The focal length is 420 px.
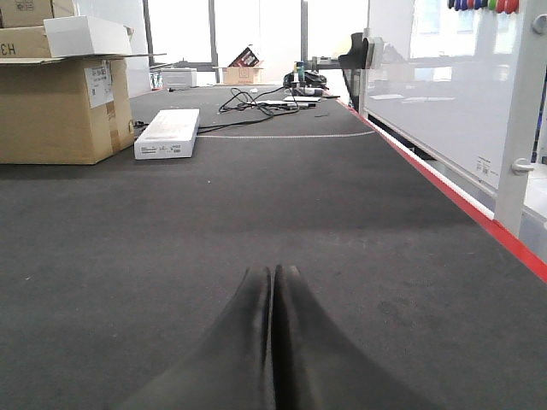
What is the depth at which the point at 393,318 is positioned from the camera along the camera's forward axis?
42.7 centimetres

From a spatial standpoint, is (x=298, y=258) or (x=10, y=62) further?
(x=10, y=62)

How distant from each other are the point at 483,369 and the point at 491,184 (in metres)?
0.421

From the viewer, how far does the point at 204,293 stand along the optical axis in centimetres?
47.8

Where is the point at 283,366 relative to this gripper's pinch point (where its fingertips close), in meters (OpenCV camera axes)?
(0.002, 0.008, -0.028)

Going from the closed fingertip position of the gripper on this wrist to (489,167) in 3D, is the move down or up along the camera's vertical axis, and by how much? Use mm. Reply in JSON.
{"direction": "up", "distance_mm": 69}

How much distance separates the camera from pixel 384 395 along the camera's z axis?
6.1 centimetres

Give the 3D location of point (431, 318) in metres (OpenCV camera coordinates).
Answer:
(0.158, 0.127, 0.426)

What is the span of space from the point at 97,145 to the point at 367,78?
1131mm

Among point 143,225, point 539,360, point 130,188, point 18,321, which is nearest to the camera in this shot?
point 539,360

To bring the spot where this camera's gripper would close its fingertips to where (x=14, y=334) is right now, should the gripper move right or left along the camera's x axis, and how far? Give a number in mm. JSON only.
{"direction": "left", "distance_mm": 251}

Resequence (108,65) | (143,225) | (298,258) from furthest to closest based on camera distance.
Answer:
(108,65) > (143,225) > (298,258)

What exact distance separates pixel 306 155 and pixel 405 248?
55.3 cm

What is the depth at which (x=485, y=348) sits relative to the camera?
0.382 meters

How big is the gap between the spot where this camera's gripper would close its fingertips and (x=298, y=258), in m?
0.440

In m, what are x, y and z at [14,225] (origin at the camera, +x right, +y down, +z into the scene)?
(-0.410, 0.055, 0.676)

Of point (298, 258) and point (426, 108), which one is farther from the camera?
point (426, 108)

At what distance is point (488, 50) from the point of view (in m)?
0.717

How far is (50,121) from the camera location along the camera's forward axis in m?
0.993

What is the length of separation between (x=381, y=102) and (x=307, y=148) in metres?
0.470

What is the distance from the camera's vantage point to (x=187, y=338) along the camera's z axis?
0.402 metres

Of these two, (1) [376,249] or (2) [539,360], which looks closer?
(2) [539,360]

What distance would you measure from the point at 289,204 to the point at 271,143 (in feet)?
1.735

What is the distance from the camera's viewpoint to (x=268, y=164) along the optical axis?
1.017 meters

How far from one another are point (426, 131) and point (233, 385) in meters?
1.054

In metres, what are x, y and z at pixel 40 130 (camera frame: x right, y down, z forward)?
(-0.547, -0.143, 1.002)

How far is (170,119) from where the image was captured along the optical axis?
136.4cm
